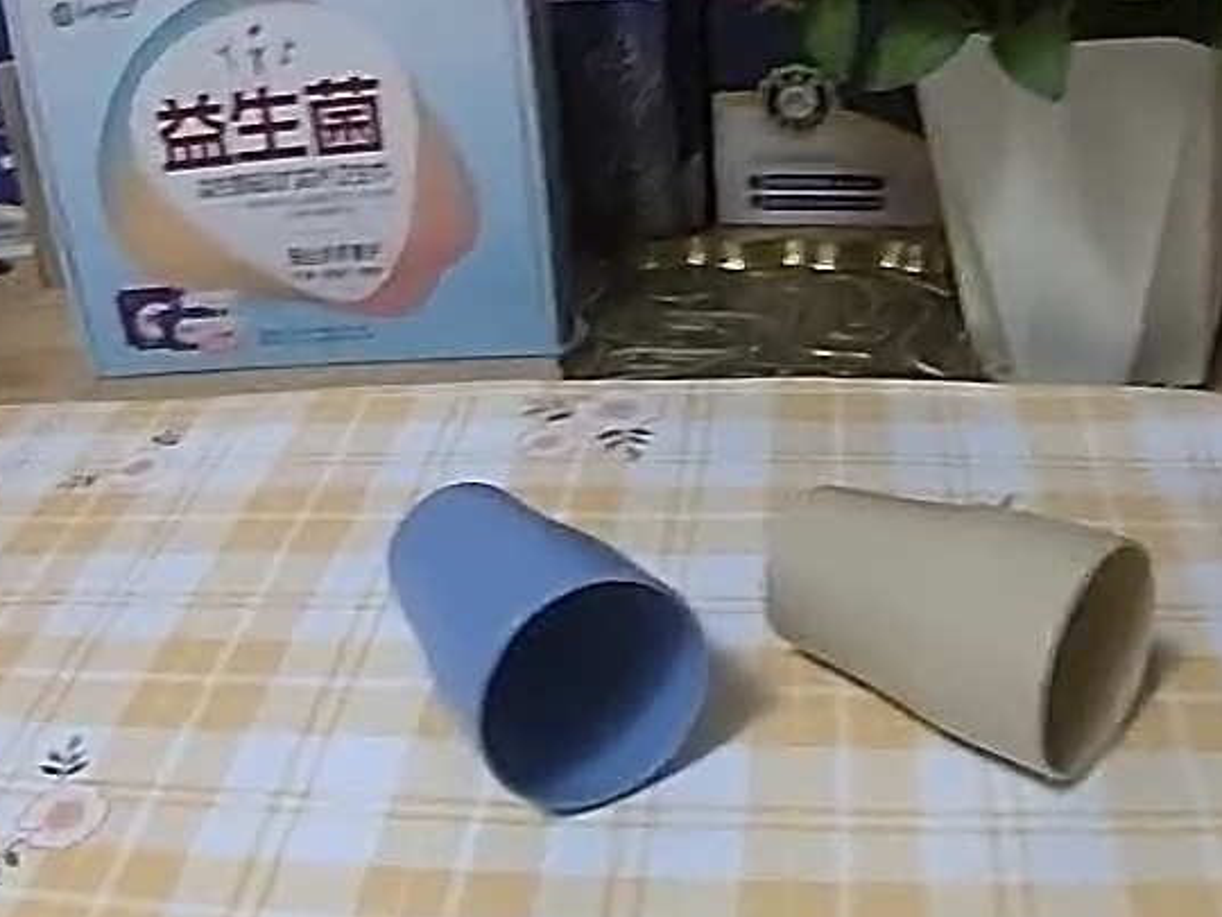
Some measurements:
Which would a vertical shutter slit moving right-to-left across the frame expose last, the beige cup located at (x=1010, y=626) or the blue cup located at (x=571, y=666)?
The blue cup.

A tight bounding box around the blue cup located at (x=571, y=666) must grow to also include the beige cup located at (x=1010, y=626). Which side edge has to be pushed outward, the right or left one?
Right.

